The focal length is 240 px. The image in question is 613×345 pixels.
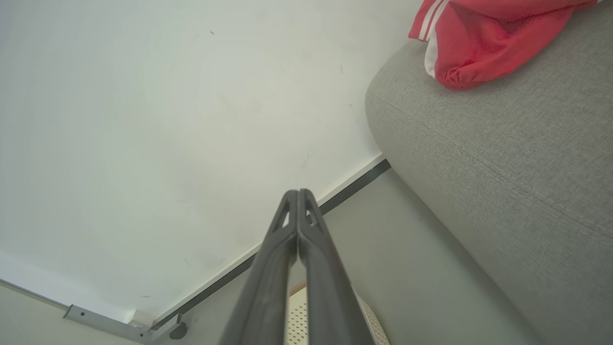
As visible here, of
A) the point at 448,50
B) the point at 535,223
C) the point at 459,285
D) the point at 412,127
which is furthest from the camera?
the point at 459,285

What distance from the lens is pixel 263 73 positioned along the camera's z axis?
52.3 cm

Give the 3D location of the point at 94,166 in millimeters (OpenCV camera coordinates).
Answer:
(-538, -62, 575)

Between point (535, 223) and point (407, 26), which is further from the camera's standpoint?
point (407, 26)

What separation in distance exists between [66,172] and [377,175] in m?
0.838

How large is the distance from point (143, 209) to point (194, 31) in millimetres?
487

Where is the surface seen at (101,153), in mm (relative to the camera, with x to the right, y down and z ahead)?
(-506, -92, 562)

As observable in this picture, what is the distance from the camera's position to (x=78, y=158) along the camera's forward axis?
55.9cm

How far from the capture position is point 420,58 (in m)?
0.345

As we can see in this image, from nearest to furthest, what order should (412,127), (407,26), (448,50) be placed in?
(448,50) < (412,127) < (407,26)

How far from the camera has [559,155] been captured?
163 mm

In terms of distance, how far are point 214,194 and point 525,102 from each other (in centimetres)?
66.4

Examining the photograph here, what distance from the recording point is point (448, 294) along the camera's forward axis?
0.433 m

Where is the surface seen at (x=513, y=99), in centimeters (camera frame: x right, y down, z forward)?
(18.5, -8.2, 20.5)

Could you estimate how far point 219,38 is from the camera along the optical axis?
0.475 m

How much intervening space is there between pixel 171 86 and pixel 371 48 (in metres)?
0.454

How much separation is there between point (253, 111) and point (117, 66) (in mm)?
289

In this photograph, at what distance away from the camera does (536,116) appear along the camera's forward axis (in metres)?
0.184

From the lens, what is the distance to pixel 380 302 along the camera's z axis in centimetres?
50.6

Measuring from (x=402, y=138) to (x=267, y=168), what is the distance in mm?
395

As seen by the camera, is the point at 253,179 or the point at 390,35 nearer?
the point at 390,35

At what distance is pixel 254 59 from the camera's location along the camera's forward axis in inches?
19.93

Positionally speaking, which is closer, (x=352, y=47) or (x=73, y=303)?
(x=352, y=47)
